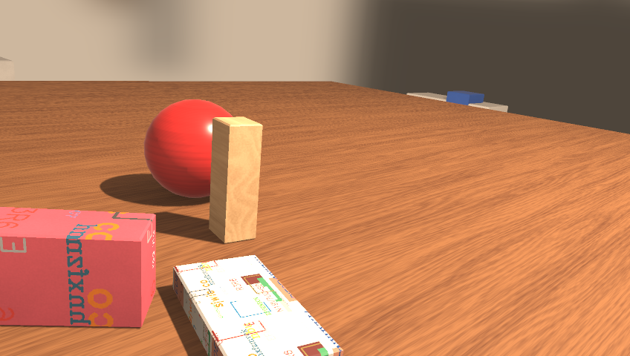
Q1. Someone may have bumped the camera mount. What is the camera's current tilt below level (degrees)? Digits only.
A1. 16

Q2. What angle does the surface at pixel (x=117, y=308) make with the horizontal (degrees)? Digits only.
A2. 90

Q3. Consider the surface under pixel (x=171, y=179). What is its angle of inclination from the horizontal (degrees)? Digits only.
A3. 64

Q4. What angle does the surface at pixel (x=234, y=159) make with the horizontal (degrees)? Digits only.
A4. 90

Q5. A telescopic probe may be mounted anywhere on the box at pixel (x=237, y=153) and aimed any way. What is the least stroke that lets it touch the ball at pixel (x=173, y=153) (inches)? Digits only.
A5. 1

